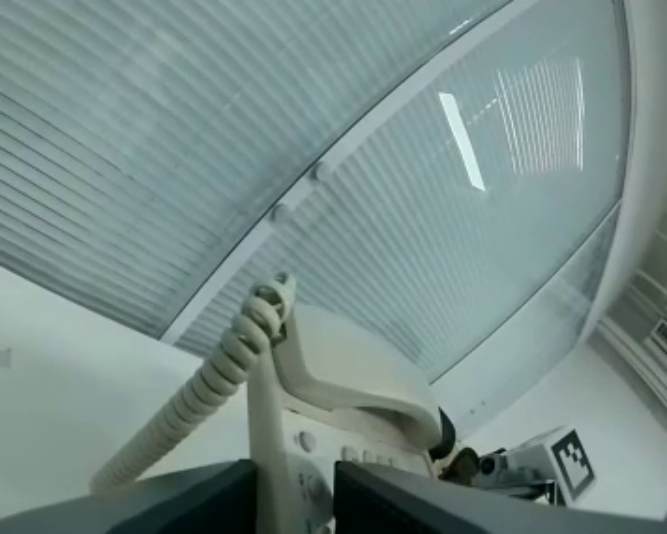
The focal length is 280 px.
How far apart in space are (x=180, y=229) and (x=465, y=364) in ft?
3.924

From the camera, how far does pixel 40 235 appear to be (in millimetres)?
307

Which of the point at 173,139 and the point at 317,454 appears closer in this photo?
the point at 317,454

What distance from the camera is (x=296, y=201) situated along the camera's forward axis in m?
0.484

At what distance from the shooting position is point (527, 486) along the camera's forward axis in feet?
0.558

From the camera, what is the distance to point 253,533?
2.77 inches

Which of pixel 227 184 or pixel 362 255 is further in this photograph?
pixel 362 255

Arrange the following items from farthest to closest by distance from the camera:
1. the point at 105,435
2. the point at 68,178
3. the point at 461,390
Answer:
the point at 461,390 → the point at 68,178 → the point at 105,435

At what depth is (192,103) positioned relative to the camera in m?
0.356

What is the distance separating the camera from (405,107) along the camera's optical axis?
0.500m

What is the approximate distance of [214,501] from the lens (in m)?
0.054

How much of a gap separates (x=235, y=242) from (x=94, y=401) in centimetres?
33.6

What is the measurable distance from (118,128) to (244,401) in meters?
0.528

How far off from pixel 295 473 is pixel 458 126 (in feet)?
2.177

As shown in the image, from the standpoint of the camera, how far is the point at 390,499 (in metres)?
0.058

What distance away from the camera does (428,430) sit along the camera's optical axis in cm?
13.7

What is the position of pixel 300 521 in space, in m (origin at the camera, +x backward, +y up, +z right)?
(-0.071, -0.086, -0.009)

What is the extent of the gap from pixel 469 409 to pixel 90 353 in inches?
77.43

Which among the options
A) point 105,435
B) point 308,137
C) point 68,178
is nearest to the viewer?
point 105,435

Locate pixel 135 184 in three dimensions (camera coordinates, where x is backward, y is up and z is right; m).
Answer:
(-0.365, 0.136, -0.285)

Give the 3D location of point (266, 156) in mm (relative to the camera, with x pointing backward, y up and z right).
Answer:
(-443, 179, -101)

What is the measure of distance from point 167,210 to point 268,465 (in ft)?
1.425

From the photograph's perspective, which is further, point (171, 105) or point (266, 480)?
point (171, 105)
